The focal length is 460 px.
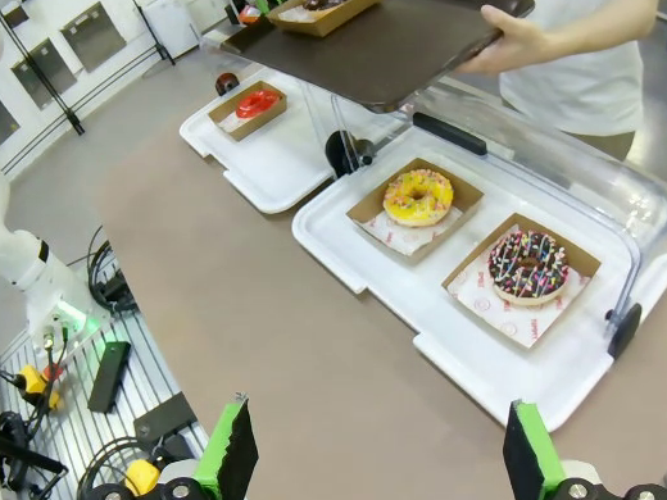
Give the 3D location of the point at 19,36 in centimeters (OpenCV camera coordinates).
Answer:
(-265.7, -183.9, 300.3)

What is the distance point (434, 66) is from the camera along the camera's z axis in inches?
18.54

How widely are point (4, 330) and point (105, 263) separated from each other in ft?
6.452

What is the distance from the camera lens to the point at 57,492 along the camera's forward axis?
69.2 cm

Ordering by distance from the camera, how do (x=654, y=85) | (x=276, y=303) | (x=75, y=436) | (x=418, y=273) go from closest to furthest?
1. (x=418, y=273)
2. (x=276, y=303)
3. (x=75, y=436)
4. (x=654, y=85)

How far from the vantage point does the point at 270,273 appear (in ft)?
2.155

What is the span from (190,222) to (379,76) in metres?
0.447

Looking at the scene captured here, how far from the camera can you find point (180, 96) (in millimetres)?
3232

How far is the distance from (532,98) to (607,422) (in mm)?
617

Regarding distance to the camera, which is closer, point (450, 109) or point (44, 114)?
point (450, 109)

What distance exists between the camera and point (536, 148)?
39.8 cm

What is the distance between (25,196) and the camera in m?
3.240

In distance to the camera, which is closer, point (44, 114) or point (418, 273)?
point (418, 273)

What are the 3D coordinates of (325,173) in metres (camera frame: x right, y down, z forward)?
(-0.013, -0.118, 0.714)

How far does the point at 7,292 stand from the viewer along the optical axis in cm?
251.0

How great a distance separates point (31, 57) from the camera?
3.153m

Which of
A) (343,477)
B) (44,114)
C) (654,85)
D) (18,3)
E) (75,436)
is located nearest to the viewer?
(343,477)

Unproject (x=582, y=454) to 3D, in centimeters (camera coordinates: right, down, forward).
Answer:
(24.5, 19.9, 37.9)

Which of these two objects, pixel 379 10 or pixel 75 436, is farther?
pixel 75 436

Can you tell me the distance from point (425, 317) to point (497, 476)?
0.199 meters

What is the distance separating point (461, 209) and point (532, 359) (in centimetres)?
23.1

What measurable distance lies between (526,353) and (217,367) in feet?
1.257

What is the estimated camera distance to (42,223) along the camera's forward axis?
9.235 ft
